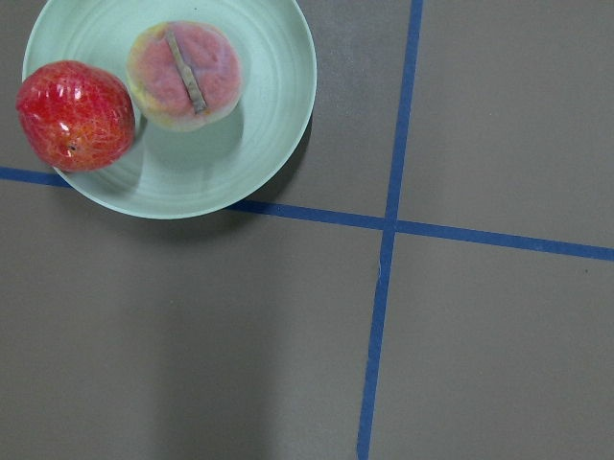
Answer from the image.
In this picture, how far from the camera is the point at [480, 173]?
37.1 cm
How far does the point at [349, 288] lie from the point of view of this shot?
36.3 cm
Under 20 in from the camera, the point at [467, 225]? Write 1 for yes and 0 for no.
1
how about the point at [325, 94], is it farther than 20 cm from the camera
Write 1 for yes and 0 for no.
1
